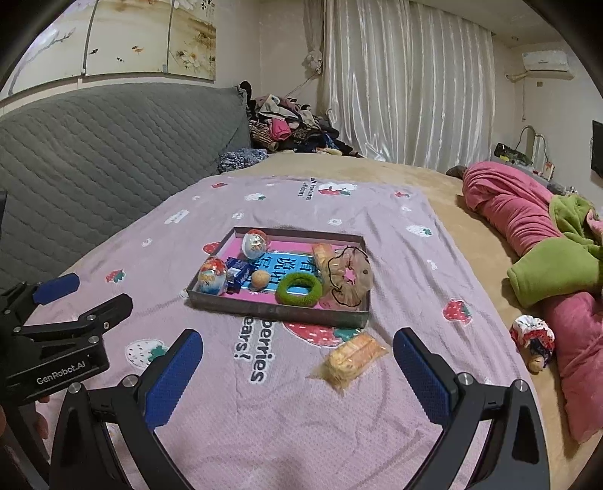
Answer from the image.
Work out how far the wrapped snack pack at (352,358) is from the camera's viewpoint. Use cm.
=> The wrapped snack pack at (352,358) sits about 25.9 centimetres away.
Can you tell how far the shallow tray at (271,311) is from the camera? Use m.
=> The depth is 0.351 metres.
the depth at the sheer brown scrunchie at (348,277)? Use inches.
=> It's 14.8 inches away.
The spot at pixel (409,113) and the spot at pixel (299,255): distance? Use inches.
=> Close to 100.8 inches.
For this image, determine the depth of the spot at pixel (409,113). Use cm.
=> Around 198.6 centimetres.
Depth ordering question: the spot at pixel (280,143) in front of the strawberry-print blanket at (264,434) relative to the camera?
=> No.
